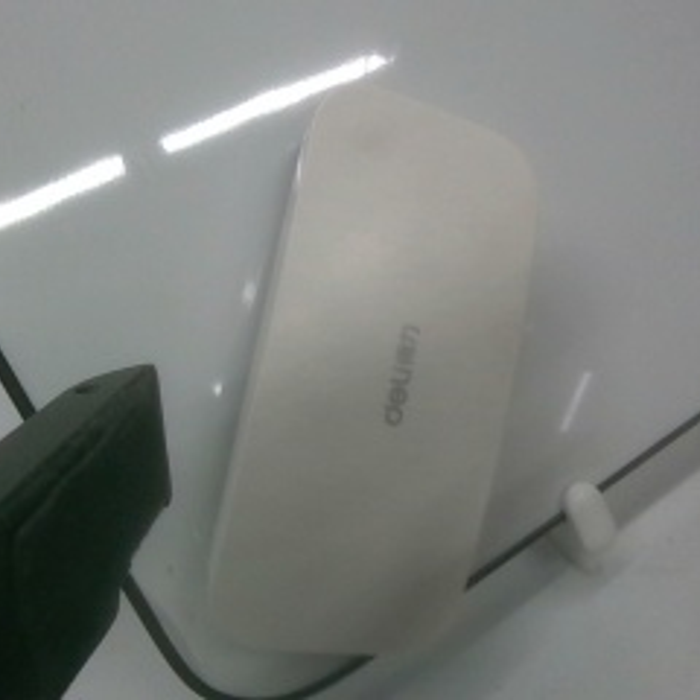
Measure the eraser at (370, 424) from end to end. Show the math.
Physical size: about 13.2 cm
Edges: (321, 652), (439, 113)
Apparent size = sqrt((439 - 321)^2 + (652 - 113)^2) = 552 px
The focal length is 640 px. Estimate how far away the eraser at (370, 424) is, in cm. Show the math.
Depth = focal length * physical size / apparent size = 640 * 13.2 / 552 = 15.3 cm
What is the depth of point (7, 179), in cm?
13.7
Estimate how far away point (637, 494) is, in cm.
22.6
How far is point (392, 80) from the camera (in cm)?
16.8
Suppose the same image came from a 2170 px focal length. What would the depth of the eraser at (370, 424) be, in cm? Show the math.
Depth = focal length * physical size / apparent size = 2170 * 13.2 / 552 = 51.9 cm
